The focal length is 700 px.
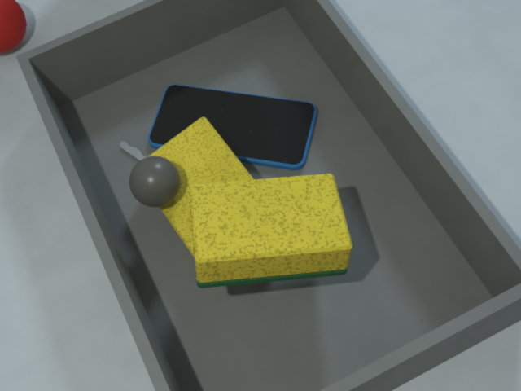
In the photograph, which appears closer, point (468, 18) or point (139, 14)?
point (139, 14)

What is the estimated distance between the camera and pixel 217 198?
497 mm

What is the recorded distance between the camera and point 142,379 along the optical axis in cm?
53.5

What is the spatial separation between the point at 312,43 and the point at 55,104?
0.818 feet

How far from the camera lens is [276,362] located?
1.731 feet

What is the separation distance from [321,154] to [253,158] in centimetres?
5.9

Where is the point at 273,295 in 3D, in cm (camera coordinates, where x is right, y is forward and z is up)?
(1.1, 55.3, -7.9)

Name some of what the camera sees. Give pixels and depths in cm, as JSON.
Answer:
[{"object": "phone", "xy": [240, 124], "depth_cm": 62.4}]

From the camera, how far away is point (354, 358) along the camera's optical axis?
52.4 cm

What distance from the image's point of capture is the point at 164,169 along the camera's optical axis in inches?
20.82

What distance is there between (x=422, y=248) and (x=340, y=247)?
11.5 centimetres

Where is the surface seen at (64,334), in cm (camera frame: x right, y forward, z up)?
(-15.6, 55.8, -11.1)

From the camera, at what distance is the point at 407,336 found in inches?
20.76

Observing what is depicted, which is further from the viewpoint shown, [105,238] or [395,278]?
[395,278]

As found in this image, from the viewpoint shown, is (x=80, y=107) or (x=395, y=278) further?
(x=80, y=107)

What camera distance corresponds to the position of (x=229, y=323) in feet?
1.790

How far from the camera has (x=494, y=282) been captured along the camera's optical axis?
0.519 m

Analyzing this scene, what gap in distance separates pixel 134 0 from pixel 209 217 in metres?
0.337
